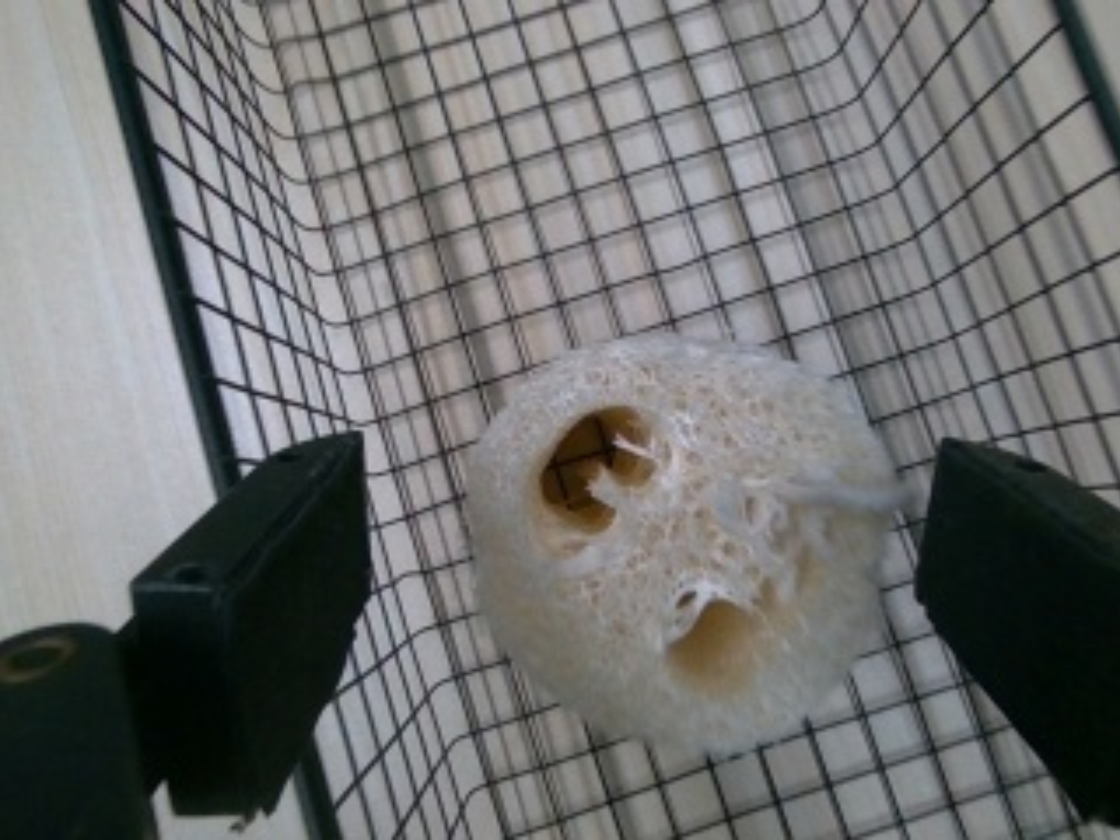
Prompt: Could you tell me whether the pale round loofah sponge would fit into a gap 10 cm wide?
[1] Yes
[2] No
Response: 1

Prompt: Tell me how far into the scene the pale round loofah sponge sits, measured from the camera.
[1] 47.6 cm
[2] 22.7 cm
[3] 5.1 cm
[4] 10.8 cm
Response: 4

